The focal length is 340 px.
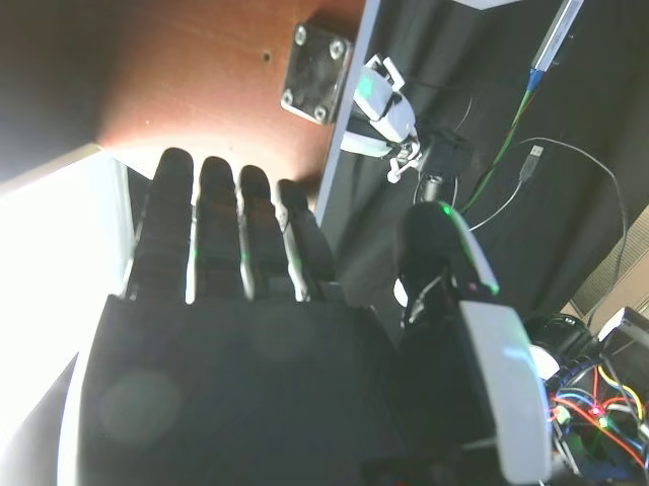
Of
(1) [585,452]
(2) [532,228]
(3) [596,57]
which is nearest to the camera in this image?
(1) [585,452]

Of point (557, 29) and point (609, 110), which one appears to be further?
point (609, 110)

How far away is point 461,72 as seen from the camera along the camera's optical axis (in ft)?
2.639

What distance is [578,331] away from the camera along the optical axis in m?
0.490

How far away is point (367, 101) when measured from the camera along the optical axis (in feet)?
1.307

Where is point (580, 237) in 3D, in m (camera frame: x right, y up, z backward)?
(0.844, 0.104, -1.144)

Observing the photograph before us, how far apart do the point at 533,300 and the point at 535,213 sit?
0.399m

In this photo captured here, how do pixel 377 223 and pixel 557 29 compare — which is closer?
pixel 557 29

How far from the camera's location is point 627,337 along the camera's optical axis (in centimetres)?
43.4

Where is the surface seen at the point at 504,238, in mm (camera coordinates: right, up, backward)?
(577, 100, -1147)

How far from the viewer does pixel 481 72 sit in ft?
2.633

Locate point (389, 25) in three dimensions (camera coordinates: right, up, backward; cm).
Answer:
(12.7, 55.9, -76.8)

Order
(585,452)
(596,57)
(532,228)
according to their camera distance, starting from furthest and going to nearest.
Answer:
(532,228), (596,57), (585,452)

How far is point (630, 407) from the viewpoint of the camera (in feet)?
1.147

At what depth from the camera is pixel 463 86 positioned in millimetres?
821

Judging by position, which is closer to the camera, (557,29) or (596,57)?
(557,29)

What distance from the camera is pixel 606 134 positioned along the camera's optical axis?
0.922 metres

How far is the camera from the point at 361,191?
98.8 centimetres

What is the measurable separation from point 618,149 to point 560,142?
19.3 centimetres

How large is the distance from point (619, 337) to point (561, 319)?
0.081m

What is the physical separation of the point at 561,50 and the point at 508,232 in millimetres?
794

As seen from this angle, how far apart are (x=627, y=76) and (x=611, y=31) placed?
4.95 inches

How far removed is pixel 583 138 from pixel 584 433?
3.009 feet
